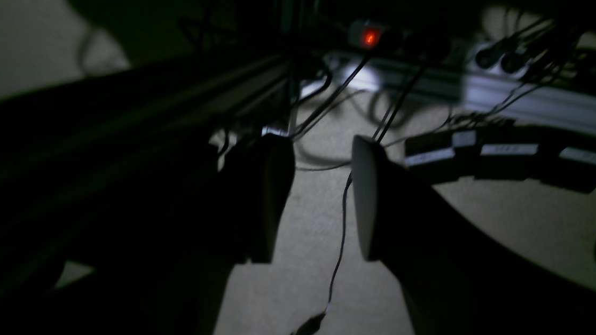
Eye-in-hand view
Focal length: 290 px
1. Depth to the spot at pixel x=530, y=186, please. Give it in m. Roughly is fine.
0.54 meters
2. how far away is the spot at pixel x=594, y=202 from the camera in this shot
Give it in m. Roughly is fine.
0.52 meters
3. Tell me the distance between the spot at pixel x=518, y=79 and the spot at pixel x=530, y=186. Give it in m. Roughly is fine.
0.30 meters
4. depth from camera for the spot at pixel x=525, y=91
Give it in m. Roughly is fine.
0.34 meters
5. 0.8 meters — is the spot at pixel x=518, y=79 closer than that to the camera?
yes
